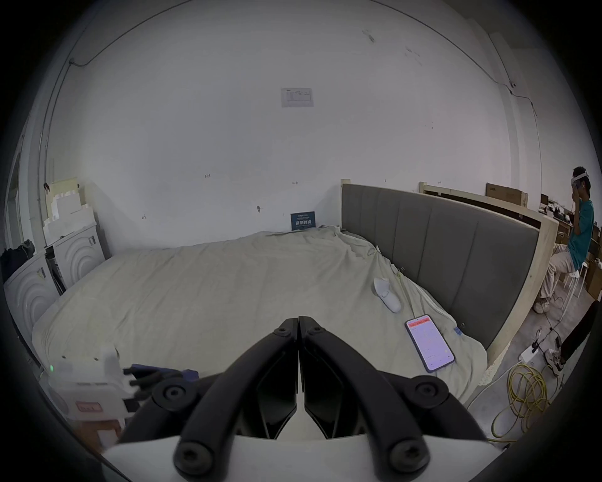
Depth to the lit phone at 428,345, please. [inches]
12.3
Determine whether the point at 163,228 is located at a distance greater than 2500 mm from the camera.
no
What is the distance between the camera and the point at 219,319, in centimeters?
47.3
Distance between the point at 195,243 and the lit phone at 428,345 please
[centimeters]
146.7
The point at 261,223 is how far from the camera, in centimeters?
126.6
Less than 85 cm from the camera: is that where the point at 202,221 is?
no
